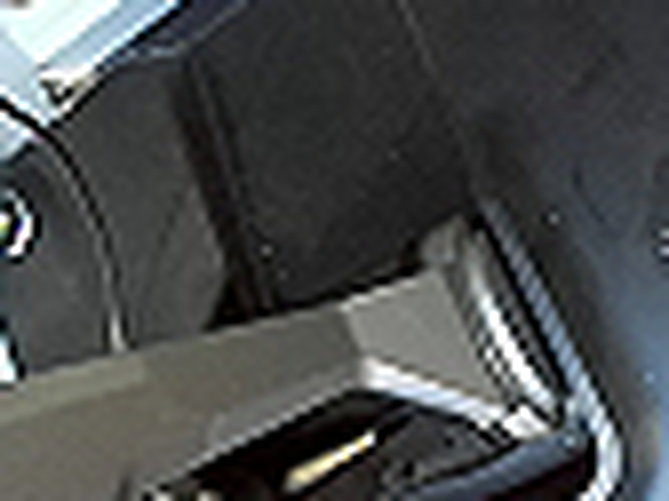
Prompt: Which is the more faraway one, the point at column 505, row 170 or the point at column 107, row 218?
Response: It would be the point at column 107, row 218.

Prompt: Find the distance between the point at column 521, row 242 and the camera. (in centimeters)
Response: 40.4 cm from the camera.

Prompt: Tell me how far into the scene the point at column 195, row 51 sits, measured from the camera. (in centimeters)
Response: Maybe 59.9 cm.

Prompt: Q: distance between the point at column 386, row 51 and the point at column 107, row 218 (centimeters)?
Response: About 24.9 cm.

